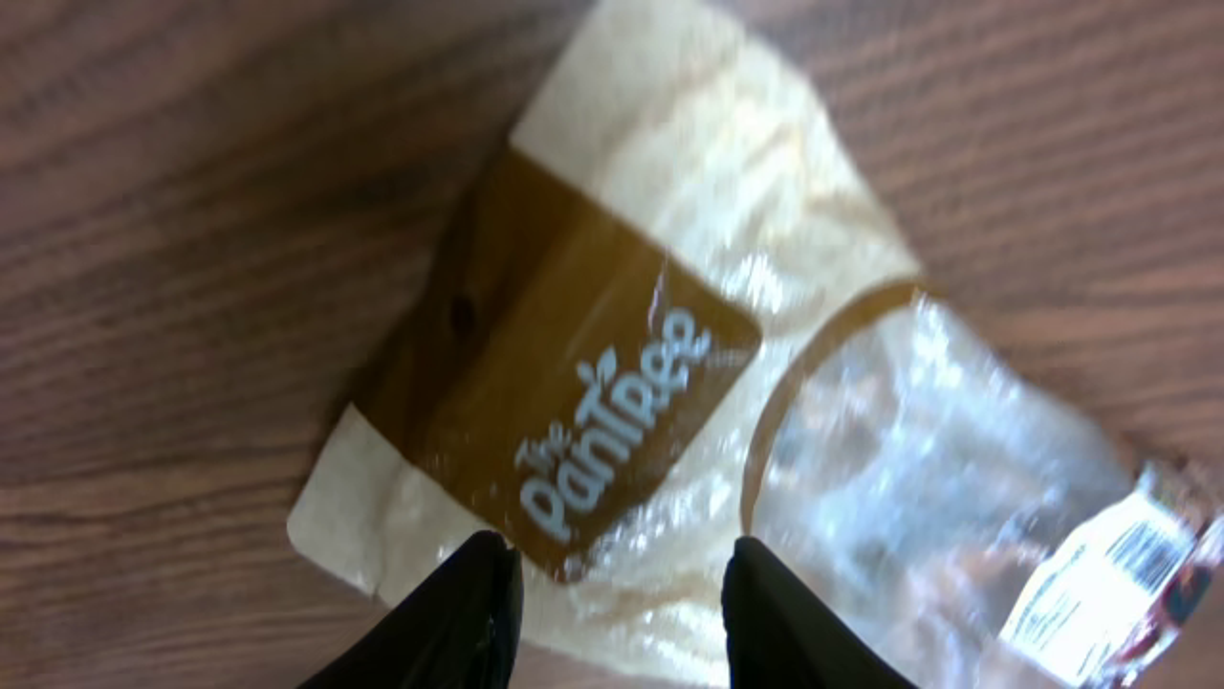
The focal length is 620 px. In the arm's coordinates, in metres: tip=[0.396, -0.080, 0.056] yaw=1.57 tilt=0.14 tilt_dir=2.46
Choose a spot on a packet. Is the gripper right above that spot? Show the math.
Packet: at (567, 314)
Going straight down, the gripper lands at: (587, 397)
Offset right in the image ≈ -0.005 m
Offset up in the image ≈ 0.027 m
Image right, in the arm's axes = (cos(yaw), sin(yaw)) = (cos(1.57), sin(1.57)) = (0.001, 1.000)
Image up, in the arm's axes = (-sin(yaw), cos(yaw)) = (-1.000, 0.001)
Move = offset right * image right + offset up * image up = -0.005 * (0.001, 1.000) + 0.027 * (-1.000, 0.001) = (-0.027, -0.005) m
New position = tip + move = (0.396, -0.080) + (-0.027, -0.005) = (0.369, -0.085) m
Length of the move = sqrt((-0.027)^2 + (-0.005)^2) = 0.027 m
Lined up (within 0.02 m)? 0.027 >= 0.02, so no
